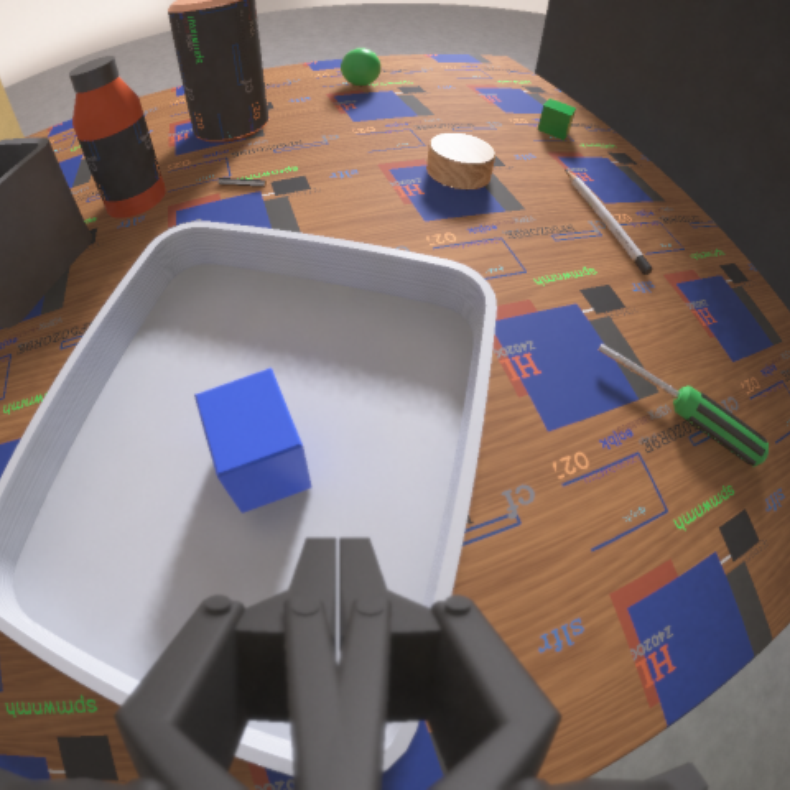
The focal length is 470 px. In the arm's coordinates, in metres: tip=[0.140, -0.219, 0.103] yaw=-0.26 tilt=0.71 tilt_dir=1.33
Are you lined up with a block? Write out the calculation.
Block: at (254, 440)
Going straight down, the gripper lands at: (341, 604)
Gap right in the image ~ -0.027 m
Gap up in the image ~ 0.047 m
Image right, in the arm's axes = (cos(yaw), sin(yaw)) = (cos(-0.26), sin(-0.26)) = (0.966, -0.257)
Image up, in the arm's axes = (-sin(yaw), cos(yaw)) = (0.257, 0.966)
Move = gap right * image right + gap up * image up = -0.027 * (0.966, -0.257) + 0.047 * (0.257, 0.966) = (-0.014, 0.052) m
New position = tip + move = (0.140, -0.219) + (-0.014, 0.052) = (0.126, -0.167) m
Distance to move = sqrt((-0.014)**2 + 0.052**2) = 0.054 m
Lined up (within 0.02 m)? 0.054 >= 0.02, so no
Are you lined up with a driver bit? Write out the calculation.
Driver bit: at (242, 181)
Going straight down, the gripper lands at: (341, 604)
Gap right in the image ~ -0.066 m
Gap up in the image ~ 0.261 m
Image right, in the arm's axes = (cos(yaw), sin(yaw)) = (cos(-0.26), sin(-0.26)) = (0.966, -0.257)
Image up, in the arm's axes = (-sin(yaw), cos(yaw)) = (0.257, 0.966)
Move = gap right * image right + gap up * image up = -0.066 * (0.966, -0.257) + 0.261 * (0.257, 0.966) = (0.003, 0.269) m
New position = tip + move = (0.140, -0.219) + (0.003, 0.269) = (0.143, 0.050) m
Distance to move = sqrt(0.003**2 + 0.269**2) = 0.269 m
Lined up (within 0.02 m)? 0.269 >= 0.02, so no
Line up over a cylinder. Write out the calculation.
Cylinder: at (460, 160)
Going straight down, the gripper lands at: (341, 604)
Gap right in the image ~ 0.080 m
Gap up in the image ~ 0.256 m
Image right, in the arm's axes = (cos(yaw), sin(yaw)) = (cos(-0.26), sin(-0.26)) = (0.966, -0.257)
Image up, in the arm's axes = (-sin(yaw), cos(yaw)) = (0.257, 0.966)
Move = gap right * image right + gap up * image up = 0.080 * (0.966, -0.257) + 0.256 * (0.257, 0.966) = (0.143, 0.227) m
New position = tip + move = (0.140, -0.219) + (0.143, 0.227) = (0.283, 0.008) m
Distance to move = sqrt(0.143**2 + 0.227**2) = 0.268 m
Lined up already (within 0.02 m)? 0.268 >= 0.02, so no
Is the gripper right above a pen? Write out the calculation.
Pen: at (611, 224)
Going straight down, the gripper lands at: (341, 604)
Gap right in the image ~ 0.185 m
Gap up in the image ~ 0.219 m
Image right, in the arm's axes = (cos(yaw), sin(yaw)) = (cos(-0.26), sin(-0.26)) = (0.966, -0.257)
Image up, in the arm's axes = (-sin(yaw), cos(yaw)) = (0.257, 0.966)
Move = gap right * image right + gap up * image up = 0.185 * (0.966, -0.257) + 0.219 * (0.257, 0.966) = (0.235, 0.164) m
New position = tip + move = (0.140, -0.219) + (0.235, 0.164) = (0.375, -0.055) m
Distance to move = sqrt(0.235**2 + 0.164**2) = 0.287 m
Lined up (within 0.02 m)? 0.287 >= 0.02, so no
